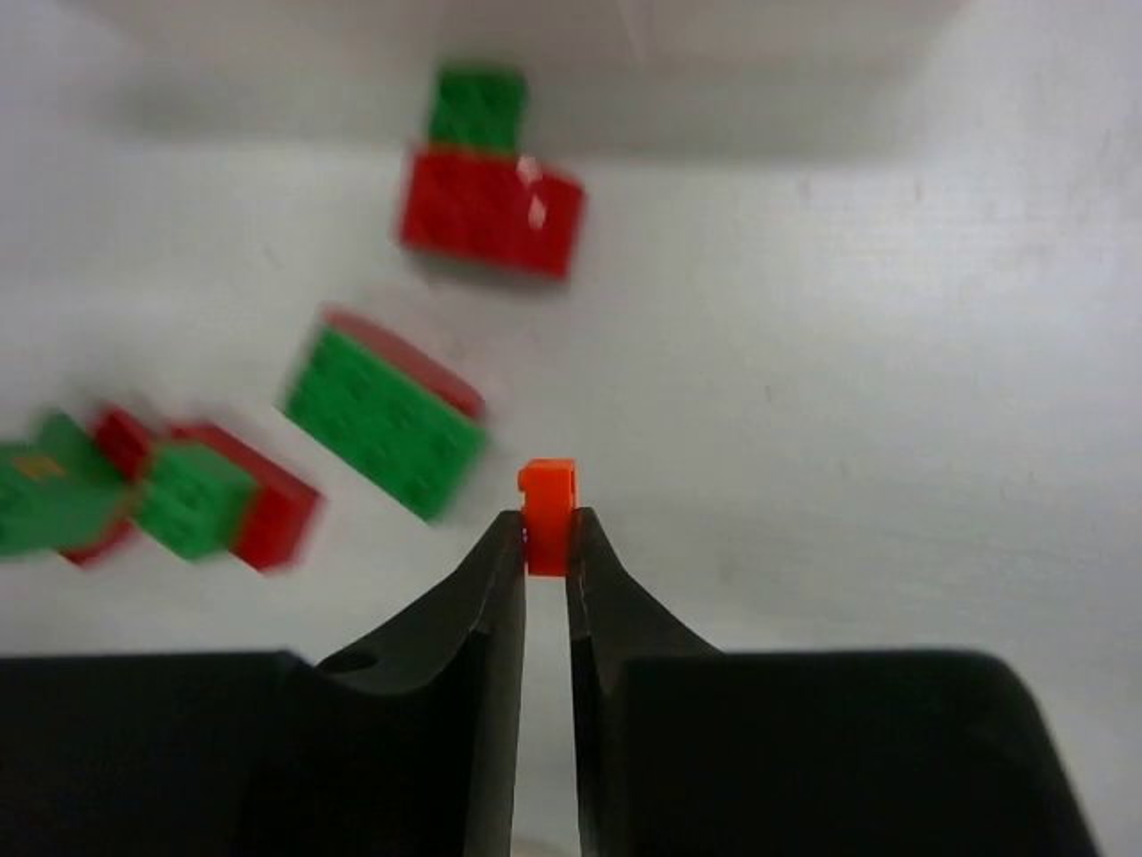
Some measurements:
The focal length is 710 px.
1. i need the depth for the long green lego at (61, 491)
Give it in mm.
The long green lego at (61, 491) is at a depth of 249 mm.
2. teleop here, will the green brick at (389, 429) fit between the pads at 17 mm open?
Nope.
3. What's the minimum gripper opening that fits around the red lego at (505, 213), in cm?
The red lego at (505, 213) measures 3.2 cm across.
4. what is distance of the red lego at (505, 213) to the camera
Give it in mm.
The camera sees the red lego at (505, 213) at a depth of 216 mm.
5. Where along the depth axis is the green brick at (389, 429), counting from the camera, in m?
The green brick at (389, 429) lies at roughly 0.206 m from the camera.
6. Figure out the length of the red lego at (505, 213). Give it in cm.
Lengthwise, the red lego at (505, 213) comes in at around 5.6 cm.
